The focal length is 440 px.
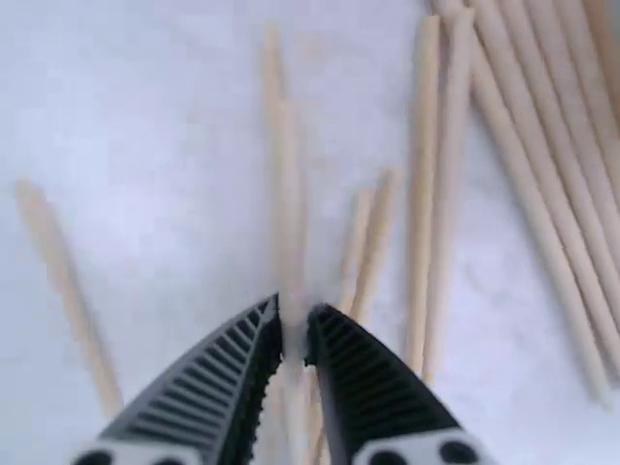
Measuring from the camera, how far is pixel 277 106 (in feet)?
0.410

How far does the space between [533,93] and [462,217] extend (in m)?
0.041

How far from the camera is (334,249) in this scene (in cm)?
14.6

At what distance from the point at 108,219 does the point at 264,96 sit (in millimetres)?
62

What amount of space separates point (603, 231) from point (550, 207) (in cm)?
2.2

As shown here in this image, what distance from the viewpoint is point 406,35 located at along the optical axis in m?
0.120

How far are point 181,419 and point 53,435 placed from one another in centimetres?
12.7

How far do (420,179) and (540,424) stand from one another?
11.8 cm

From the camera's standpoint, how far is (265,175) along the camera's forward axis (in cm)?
13.4

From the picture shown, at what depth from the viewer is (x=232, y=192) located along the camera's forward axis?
136 millimetres

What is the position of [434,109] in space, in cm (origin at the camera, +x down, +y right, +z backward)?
(-3.4, 3.8, -12.8)

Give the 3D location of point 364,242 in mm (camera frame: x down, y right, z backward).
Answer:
(5, 21, -145)

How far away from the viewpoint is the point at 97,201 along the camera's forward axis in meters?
0.134

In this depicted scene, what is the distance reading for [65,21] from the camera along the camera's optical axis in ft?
0.366

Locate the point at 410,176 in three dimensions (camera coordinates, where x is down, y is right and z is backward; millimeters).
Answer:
(-16, 34, -137)

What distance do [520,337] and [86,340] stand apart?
6.18 inches

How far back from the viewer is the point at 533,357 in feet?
0.540

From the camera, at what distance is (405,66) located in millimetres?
124
